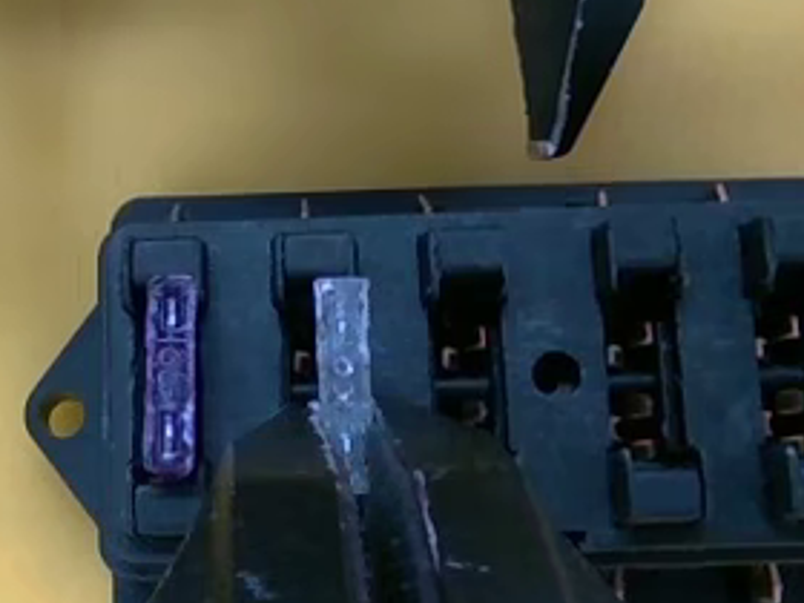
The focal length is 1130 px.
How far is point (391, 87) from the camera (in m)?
0.144
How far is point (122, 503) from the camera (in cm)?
10.8
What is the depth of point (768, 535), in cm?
10.4
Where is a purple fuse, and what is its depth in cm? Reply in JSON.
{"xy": [170, 311], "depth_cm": 10.9}
